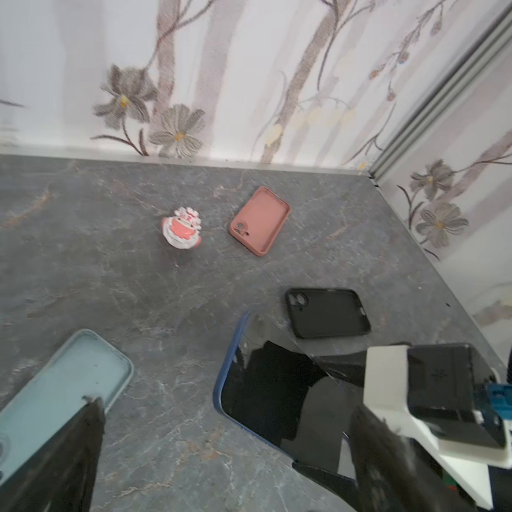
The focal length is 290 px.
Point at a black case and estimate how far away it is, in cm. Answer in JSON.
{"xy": [332, 315], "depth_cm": 45.6}
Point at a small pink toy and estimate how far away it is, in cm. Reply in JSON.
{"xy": [181, 226], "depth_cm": 39.8}
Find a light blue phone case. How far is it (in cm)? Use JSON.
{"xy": [87, 368], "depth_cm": 29.8}
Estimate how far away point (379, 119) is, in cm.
69.7
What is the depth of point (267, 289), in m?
0.44
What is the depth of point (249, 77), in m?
0.49
